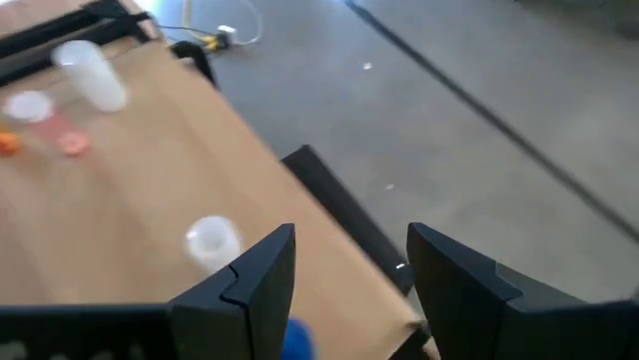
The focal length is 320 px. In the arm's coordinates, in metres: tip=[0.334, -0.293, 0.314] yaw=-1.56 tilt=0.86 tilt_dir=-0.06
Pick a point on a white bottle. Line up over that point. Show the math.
White bottle: at (78, 58)
Spot straight below the gripper: (323, 306)
Error right in the picture: about -0.215 m
Error up in the picture: about 0.185 m
Picture right, in the arm's axes = (cos(yaw), sin(yaw)) = (cos(-1.56), sin(-1.56)) = (0.011, -1.000)
Picture up, in the arm's axes = (-sin(yaw), cos(yaw)) = (1.000, 0.011)
Move = error right * picture right + error up * picture up = -0.215 * (0.011, -1.000) + 0.185 * (1.000, 0.011) = (0.183, 0.217) m
Goal = tip + move = (0.334, -0.293) + (0.183, 0.217) = (0.517, -0.076) m
Length of the move = sqrt(0.183^2 + 0.217^2) = 0.284 m
Already lined up (within 0.02 m)? 0.284 >= 0.02, so no
